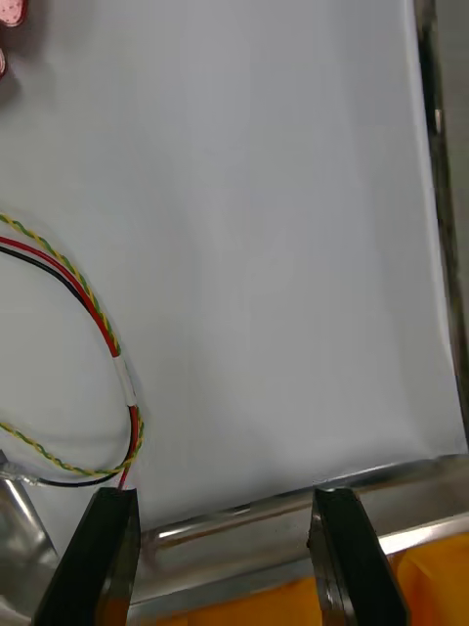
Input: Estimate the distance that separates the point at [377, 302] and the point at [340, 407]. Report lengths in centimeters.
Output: 5.2 centimetres
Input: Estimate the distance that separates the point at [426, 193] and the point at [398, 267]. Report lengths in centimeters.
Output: 3.0 centimetres
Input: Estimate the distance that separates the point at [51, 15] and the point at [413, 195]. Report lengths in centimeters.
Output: 14.1 centimetres
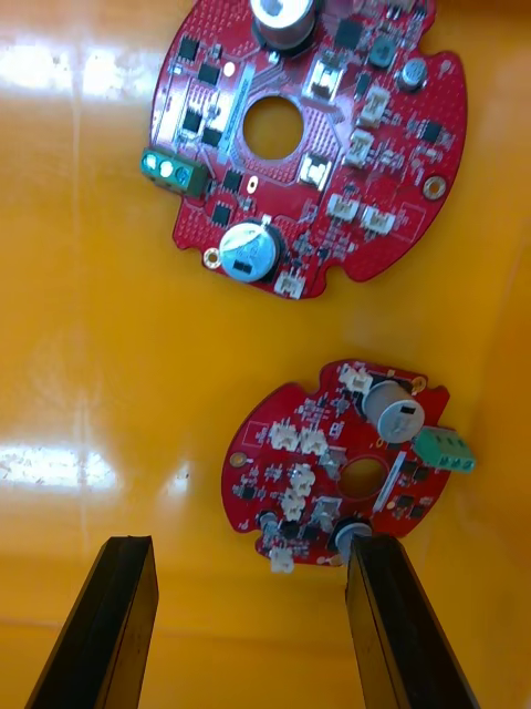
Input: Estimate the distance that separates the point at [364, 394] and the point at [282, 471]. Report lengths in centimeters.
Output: 4.1 centimetres
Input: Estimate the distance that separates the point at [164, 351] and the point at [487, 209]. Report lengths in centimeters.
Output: 11.9 centimetres
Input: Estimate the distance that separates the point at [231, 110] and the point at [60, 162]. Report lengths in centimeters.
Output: 5.7 centimetres
